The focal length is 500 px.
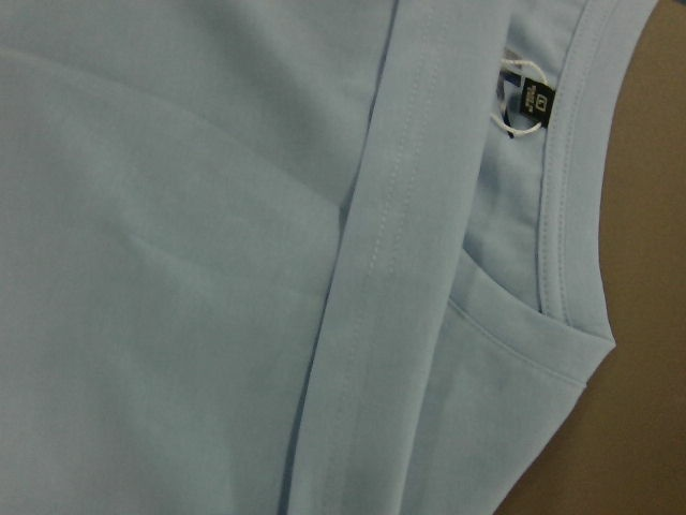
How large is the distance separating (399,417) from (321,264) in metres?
0.06

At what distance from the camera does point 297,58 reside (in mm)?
181

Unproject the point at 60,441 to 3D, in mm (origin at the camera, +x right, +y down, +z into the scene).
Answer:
(-93, 61, 161)

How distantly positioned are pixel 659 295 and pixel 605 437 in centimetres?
5.7

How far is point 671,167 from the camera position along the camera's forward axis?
19.2 centimetres

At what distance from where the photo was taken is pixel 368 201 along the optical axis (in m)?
0.18

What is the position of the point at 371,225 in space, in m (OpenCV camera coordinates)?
(0.010, -0.011, 0.177)

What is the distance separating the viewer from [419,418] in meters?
0.17

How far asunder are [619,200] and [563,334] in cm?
5.7

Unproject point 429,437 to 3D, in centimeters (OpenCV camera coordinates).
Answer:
(3.0, 6.3, 17.3)

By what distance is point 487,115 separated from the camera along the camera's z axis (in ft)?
0.61

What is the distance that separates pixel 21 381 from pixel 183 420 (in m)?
0.05

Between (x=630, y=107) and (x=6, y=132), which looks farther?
(x=630, y=107)

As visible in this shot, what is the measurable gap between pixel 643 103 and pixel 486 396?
0.13m

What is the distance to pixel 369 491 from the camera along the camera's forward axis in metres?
0.17

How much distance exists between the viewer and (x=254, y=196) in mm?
175

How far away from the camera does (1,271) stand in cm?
16.5

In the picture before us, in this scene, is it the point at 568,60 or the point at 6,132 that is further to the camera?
the point at 568,60

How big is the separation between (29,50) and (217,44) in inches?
2.57

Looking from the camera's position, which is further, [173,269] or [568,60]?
[568,60]

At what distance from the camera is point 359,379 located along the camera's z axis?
0.17 meters
